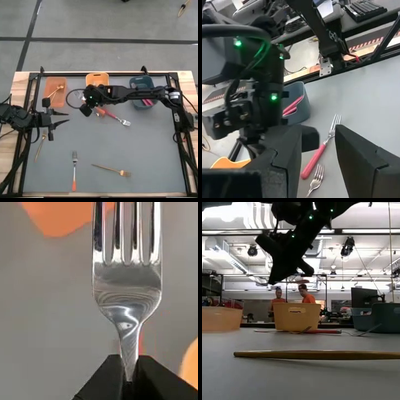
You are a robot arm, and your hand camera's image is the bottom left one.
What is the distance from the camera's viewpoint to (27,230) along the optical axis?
0.294 metres

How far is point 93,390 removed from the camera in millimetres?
78

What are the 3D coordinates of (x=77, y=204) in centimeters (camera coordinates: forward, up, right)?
(26.5, 7.8, -1.7)

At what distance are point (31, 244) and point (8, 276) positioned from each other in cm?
3.6

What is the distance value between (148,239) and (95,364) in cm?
14.4

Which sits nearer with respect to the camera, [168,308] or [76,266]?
[168,308]

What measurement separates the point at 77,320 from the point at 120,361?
15.7cm

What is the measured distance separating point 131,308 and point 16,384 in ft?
0.529

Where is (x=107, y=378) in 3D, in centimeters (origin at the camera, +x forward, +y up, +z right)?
(8.5, -2.1, 0.2)

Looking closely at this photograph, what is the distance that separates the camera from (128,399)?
97 mm

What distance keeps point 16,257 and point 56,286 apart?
0.159ft

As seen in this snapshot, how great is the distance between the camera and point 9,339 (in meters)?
0.255

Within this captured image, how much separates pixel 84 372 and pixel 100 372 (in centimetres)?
15.2

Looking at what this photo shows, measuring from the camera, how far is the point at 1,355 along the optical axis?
25.0 cm

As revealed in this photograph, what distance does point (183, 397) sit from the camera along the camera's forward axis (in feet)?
0.246

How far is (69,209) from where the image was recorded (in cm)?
26.5

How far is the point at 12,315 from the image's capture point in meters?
0.263

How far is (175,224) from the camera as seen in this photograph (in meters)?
0.279

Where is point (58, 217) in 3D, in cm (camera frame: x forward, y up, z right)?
(26.8, 6.8, -3.3)
